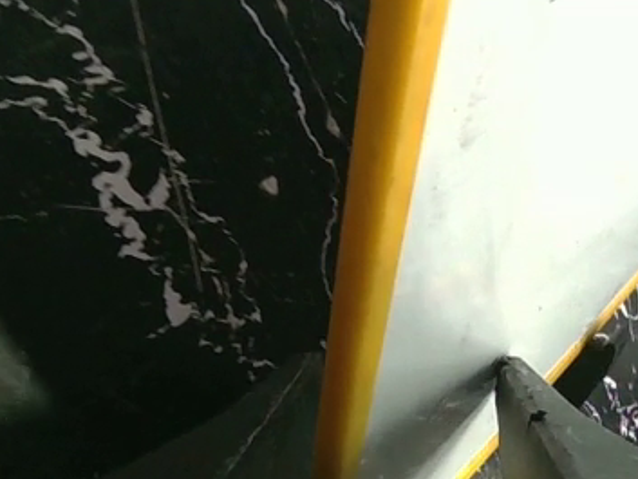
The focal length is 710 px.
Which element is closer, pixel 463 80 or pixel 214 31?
pixel 463 80

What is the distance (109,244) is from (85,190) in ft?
0.035

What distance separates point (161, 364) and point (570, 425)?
0.078m

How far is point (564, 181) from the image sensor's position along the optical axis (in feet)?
0.400

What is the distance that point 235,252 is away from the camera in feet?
0.513

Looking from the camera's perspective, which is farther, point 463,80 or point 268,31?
point 268,31

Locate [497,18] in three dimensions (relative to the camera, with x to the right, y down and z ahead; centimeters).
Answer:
(2.0, -2.5, 7.8)

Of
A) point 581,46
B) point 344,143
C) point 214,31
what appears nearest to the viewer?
point 581,46

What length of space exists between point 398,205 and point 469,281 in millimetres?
32

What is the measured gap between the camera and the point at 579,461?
0.299ft

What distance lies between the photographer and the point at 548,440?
10.0 cm

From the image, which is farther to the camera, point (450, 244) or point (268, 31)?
point (268, 31)

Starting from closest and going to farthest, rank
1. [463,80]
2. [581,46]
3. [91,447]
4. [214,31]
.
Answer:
[463,80] → [581,46] → [91,447] → [214,31]

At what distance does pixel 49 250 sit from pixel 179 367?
0.109ft

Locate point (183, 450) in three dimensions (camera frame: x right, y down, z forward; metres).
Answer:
(-0.018, 0.029, 0.097)

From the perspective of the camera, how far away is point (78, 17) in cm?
14.0

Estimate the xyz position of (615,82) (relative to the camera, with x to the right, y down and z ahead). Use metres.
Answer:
(0.053, -0.028, 0.121)

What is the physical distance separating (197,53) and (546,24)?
87 mm

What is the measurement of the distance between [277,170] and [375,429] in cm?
8.0

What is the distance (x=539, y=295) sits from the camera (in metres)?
0.139

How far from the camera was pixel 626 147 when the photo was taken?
5.72 inches

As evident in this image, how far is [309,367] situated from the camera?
0.146 meters

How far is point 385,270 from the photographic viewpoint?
83 millimetres
